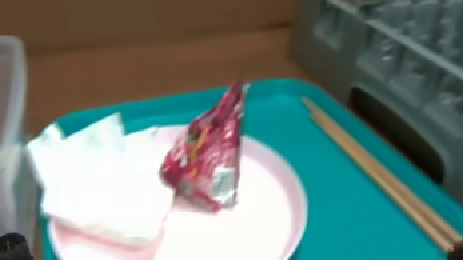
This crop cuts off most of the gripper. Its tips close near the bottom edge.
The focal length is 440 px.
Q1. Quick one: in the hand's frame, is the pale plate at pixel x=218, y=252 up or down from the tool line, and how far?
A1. down by 6.1 inches

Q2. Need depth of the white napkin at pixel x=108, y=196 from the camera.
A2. 12.0 inches

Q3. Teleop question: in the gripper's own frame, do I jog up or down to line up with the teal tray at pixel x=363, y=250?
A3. down

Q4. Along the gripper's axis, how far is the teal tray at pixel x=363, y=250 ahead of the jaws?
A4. 6.7 inches

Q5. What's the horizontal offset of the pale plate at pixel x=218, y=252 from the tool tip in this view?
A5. left by 0.7 inches

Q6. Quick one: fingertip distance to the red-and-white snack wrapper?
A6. 9.9 inches

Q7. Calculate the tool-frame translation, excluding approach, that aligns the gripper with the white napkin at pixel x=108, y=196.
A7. left by 3.7 inches; down by 4.7 inches

